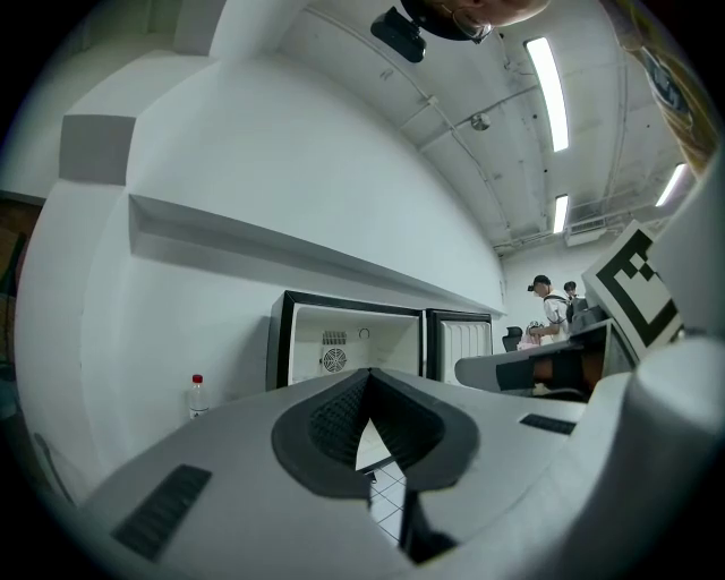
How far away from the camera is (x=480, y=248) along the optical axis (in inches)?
89.15

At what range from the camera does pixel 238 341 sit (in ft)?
1.620

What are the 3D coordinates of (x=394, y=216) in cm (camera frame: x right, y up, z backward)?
(18.0, 41.9, -94.5)

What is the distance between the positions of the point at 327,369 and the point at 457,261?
145.3cm

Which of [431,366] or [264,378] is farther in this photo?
[264,378]

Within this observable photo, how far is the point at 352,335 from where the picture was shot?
59.4cm

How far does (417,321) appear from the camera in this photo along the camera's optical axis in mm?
515

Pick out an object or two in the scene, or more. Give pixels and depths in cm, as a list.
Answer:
- fridge [350,344]: 58.1 cm

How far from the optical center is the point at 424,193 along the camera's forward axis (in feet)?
4.260

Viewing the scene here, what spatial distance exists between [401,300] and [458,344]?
560 mm

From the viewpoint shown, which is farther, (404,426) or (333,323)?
(333,323)

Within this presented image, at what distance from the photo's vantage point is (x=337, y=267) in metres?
0.808

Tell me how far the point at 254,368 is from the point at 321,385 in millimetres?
597

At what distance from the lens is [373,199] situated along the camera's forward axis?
851mm

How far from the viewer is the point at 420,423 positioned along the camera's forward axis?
0.065 m

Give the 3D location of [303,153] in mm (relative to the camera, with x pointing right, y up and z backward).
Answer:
(-269, 600, -618)

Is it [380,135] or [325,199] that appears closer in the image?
[325,199]

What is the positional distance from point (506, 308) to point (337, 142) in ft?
14.975
